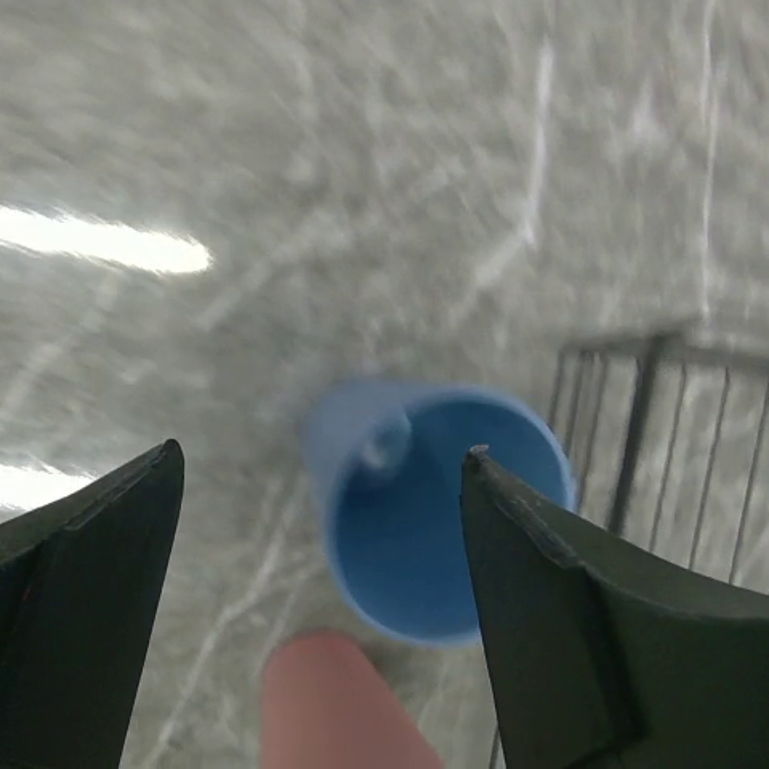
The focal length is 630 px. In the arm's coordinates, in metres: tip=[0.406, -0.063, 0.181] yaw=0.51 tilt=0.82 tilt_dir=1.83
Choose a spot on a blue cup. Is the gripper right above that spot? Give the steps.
Blue cup: pixel (388, 444)
Spot straight below the gripper: (249, 392)
Offset right in the picture ≈ 0.069 m
Offset up in the picture ≈ -0.026 m
Picture right, in the arm's axes = (cos(yaw), sin(yaw)) = (cos(0.51), sin(0.51)) = (0.873, 0.488)
Picture up, in the arm's axes = (-sin(yaw), cos(yaw)) = (-0.488, 0.873)
Move = offset right * picture right + offset up * picture up = 0.069 * (0.873, 0.488) + (-0.026) * (-0.488, 0.873) = (0.073, 0.011) m
New position = tip + move = (0.406, -0.063) + (0.073, 0.011) = (0.479, -0.052) m
Distance to move = sqrt(0.073^2 + 0.011^2) = 0.074 m
Lined up (within 0.02 m)? 0.074 >= 0.02, so no
